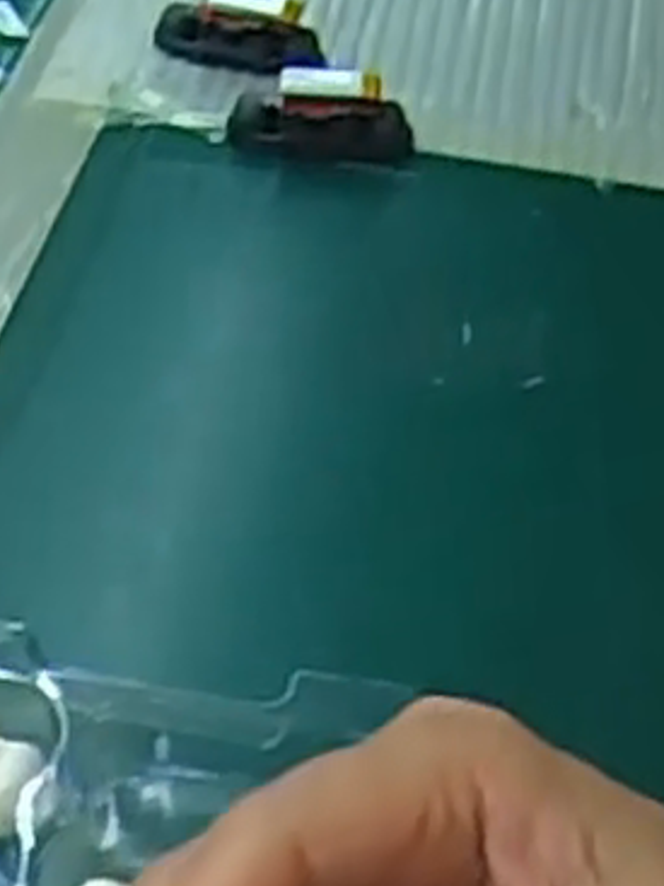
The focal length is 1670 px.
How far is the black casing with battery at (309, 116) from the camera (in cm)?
58.7
